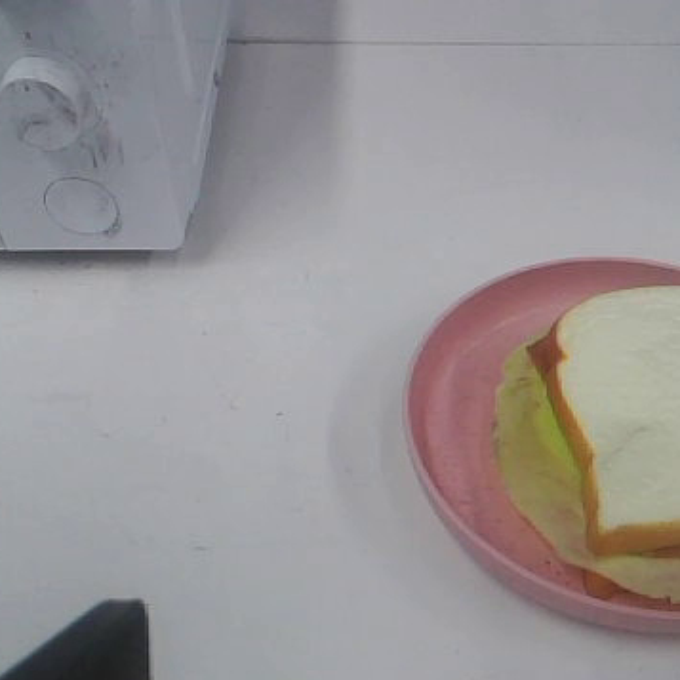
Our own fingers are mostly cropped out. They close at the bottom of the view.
In this image, the round pink plate at (x=448, y=408) sits on the gripper's right.
Along the camera's viewing axis, the round pink plate at (x=448, y=408) is 18.0 inches out.
